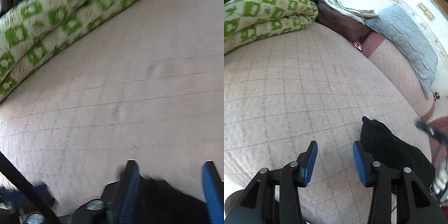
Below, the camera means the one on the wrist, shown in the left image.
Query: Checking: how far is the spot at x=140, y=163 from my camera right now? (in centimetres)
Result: It's about 21.2cm away.
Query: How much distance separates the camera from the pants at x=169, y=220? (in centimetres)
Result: About 16.5cm from the camera.
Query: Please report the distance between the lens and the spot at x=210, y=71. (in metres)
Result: Approximately 0.247m.
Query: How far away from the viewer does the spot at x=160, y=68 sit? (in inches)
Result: Close to 11.2in.
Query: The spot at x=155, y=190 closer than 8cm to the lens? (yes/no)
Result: No
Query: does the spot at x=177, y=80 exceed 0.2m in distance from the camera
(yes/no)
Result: Yes
